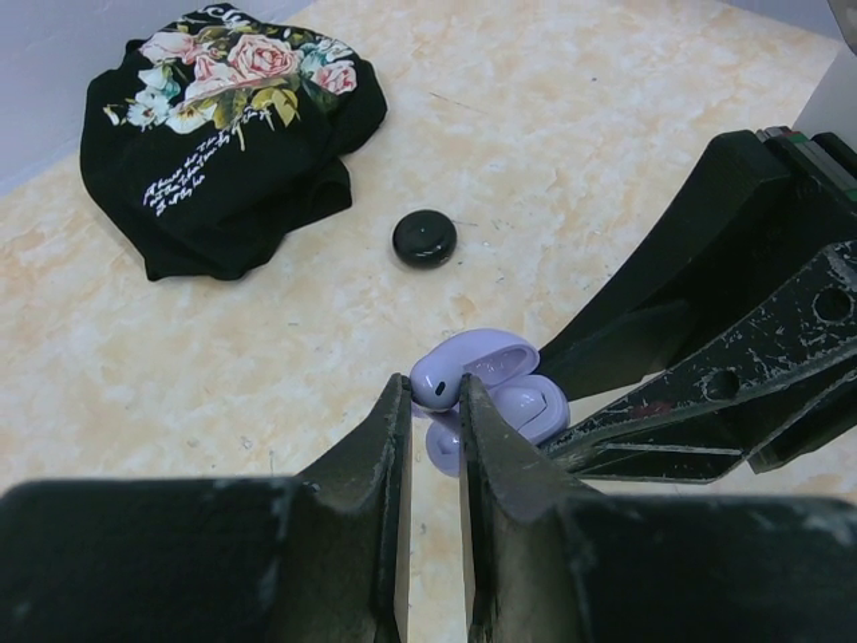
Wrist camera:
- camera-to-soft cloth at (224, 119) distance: 39.3 cm
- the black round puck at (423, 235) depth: 38.6 cm
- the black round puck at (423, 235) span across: 4.7 cm
